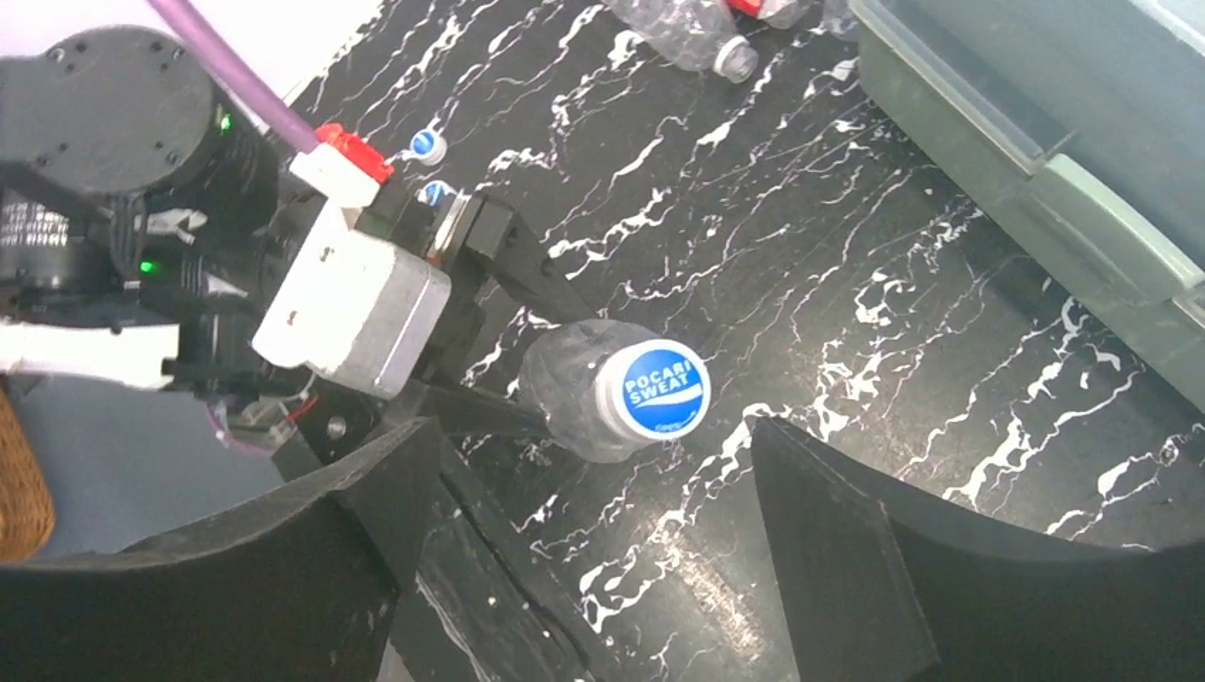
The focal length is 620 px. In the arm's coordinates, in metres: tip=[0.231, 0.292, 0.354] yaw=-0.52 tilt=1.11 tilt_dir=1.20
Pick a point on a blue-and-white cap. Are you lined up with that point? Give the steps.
Blue-and-white cap: at (651, 390)
Spot straight below the gripper: (625, 434)
Offset right in the picture ≈ 0.008 m
Offset up in the picture ≈ 0.013 m
Picture right, in the arm's axes = (cos(yaw), sin(yaw)) = (cos(-0.52), sin(-0.52)) = (0.868, -0.497)
Picture up, in the arm's axes = (-sin(yaw), cos(yaw)) = (0.497, 0.868)
Move = offset right · picture right + offset up · picture up = 0.008 · (0.868, -0.497) + 0.013 · (0.497, 0.868) = (0.013, 0.007) m
Goal = tip + move = (0.231, 0.292) + (0.013, 0.007) = (0.244, 0.299) m
Length of the move = √(0.013² + 0.007²) = 0.015 m
Lined up (within 0.02 m)? 0.015 < 0.02, so yes
